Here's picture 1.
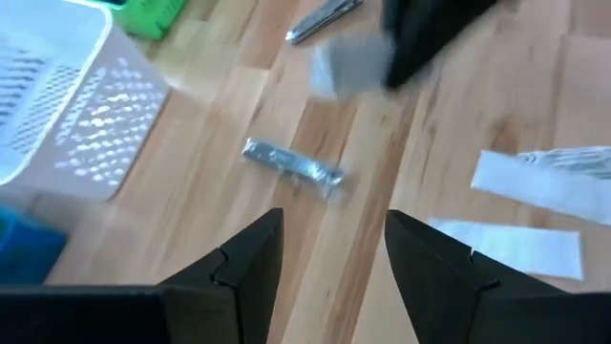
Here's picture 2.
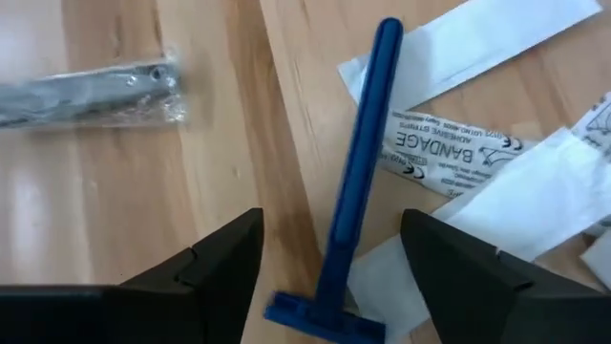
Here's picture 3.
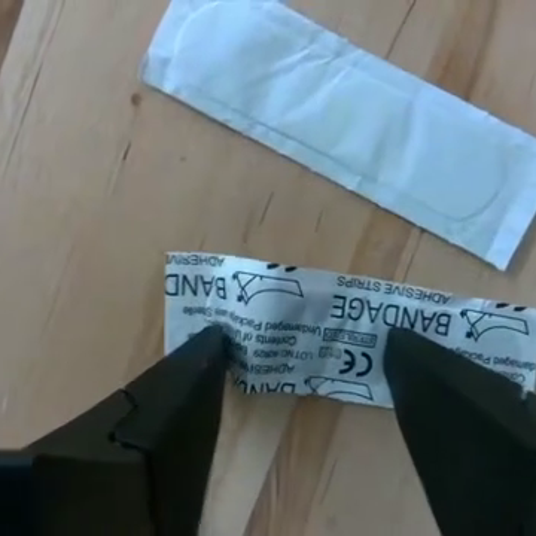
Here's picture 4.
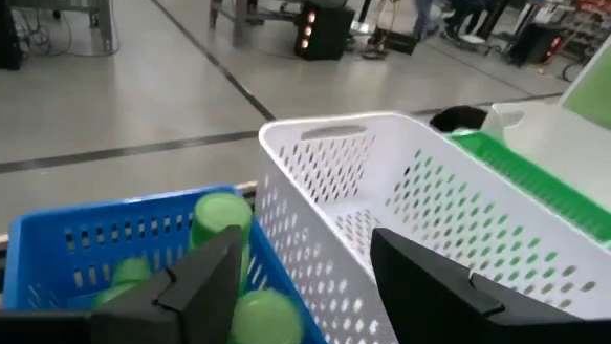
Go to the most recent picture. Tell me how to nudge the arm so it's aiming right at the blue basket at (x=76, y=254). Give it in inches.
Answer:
4.4 inches to the left and 1.3 inches down.
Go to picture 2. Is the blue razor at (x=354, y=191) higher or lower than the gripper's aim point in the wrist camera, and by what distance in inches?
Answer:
0.6 inches up.
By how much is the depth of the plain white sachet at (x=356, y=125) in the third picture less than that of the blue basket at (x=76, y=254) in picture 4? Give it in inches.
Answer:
2.6 inches.
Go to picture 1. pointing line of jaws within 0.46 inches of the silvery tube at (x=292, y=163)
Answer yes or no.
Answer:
No.
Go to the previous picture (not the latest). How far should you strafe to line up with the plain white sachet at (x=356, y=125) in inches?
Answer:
0.4 inches to the right.
